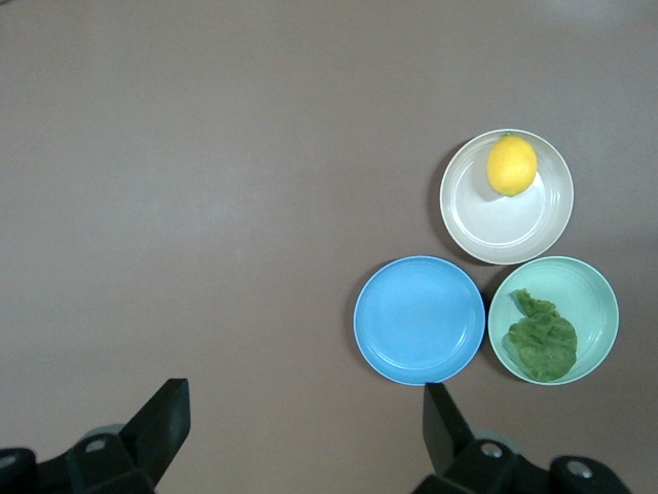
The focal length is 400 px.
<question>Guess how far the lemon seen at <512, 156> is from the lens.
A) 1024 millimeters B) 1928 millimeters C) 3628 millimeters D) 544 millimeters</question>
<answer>D) 544 millimeters</answer>
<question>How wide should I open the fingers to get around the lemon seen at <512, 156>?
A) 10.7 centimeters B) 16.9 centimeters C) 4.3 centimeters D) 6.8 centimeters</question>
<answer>D) 6.8 centimeters</answer>
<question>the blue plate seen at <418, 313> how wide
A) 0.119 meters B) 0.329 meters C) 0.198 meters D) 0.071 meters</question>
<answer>C) 0.198 meters</answer>
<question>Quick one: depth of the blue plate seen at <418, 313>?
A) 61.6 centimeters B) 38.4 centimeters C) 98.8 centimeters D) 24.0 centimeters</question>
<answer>A) 61.6 centimeters</answer>
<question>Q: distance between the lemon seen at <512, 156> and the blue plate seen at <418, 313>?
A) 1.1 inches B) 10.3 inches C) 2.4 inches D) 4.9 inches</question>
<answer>B) 10.3 inches</answer>
